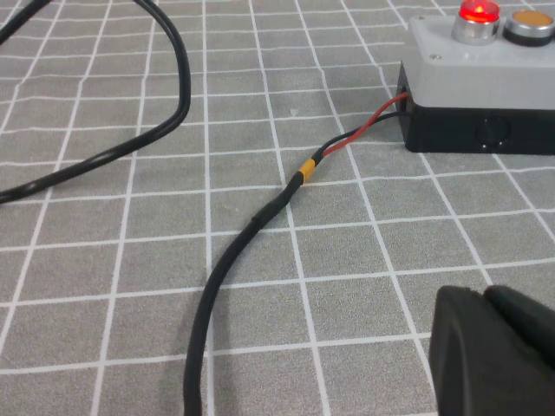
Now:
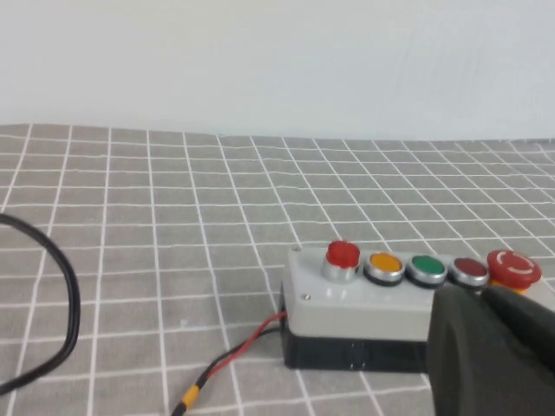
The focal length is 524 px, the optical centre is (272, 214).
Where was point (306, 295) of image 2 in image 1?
[436, 56]
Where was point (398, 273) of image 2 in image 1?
[548, 27]
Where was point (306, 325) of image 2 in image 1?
[435, 93]
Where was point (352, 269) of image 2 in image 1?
[491, 26]
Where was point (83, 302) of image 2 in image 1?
[191, 96]
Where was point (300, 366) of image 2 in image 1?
[423, 149]
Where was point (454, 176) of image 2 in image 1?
out of view
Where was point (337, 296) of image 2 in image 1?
[474, 58]
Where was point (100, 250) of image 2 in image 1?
[202, 53]
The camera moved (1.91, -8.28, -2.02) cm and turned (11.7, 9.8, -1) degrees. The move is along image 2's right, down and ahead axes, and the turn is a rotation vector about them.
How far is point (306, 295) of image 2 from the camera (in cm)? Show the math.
Same point in image 1: (436, 56)
Lens distortion: small
Without the rotation = (436, 56) rotated by (-11.7, -9.8, 1) degrees = (339, 173)
Parallax in y = 173 - 295 = -122 px
Pixels from centre = 173 - 214 = -41 px
Depth = (focal length * move down - pixels from centre * move ahead) / parallax = (524 * (-8.28) - (-41) * (-2.02)) / (-122) = (-4338.72 - 82.82) / (-122) = -4421.54 / (-122) = 36.2 cm
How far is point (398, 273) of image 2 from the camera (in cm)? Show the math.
Same point in image 1: (548, 27)
Lens distortion: small
Without the rotation = (548, 27) rotated by (-11.7, -9.8, 1) degrees = (434, 153)
Parallax in y = 153 - 273 = -120 px
Pixels from centre = 153 - 214 = -61 px
Depth = (focal length * move down - pixels from centre * move ahead) / parallax = (524 * (-8.28) - (-61) * (-2.02)) / (-120) = (-4338.72 - 123.22) / (-120) = -4461.94 / (-120) = 37.2 cm
